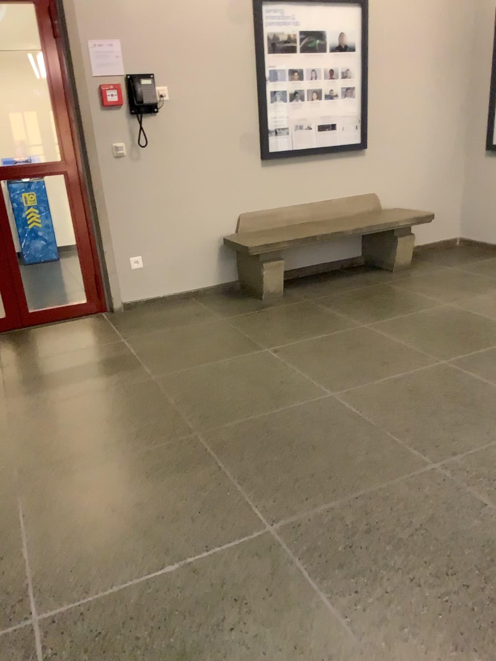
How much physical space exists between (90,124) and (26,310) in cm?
136

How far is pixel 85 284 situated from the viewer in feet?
13.1

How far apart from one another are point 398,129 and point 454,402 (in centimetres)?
311

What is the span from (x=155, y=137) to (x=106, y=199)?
1.84 feet

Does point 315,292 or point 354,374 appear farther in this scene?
point 315,292

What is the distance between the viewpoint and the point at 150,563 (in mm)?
1650

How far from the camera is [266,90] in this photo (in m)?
4.12

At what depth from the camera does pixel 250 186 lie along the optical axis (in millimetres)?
4324

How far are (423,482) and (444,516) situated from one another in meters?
0.18

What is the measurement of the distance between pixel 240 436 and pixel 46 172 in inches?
95.8

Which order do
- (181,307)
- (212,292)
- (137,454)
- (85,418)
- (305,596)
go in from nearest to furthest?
(305,596), (137,454), (85,418), (181,307), (212,292)

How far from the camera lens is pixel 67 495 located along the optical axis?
1.99 meters

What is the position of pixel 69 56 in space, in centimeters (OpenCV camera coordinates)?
(-114, -171, 352)

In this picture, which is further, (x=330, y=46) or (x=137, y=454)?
(x=330, y=46)

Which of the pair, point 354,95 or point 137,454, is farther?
point 354,95

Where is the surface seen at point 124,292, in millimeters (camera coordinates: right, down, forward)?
(-926, -237, 4129)

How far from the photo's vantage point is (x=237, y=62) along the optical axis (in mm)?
4004

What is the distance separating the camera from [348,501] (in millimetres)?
1860

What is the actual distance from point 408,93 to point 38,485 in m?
4.28

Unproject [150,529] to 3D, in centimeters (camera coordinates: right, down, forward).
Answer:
(-32, 67, 179)

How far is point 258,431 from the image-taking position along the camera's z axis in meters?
2.34

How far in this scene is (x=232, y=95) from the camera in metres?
4.05

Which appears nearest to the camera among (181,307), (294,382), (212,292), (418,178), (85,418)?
(85,418)
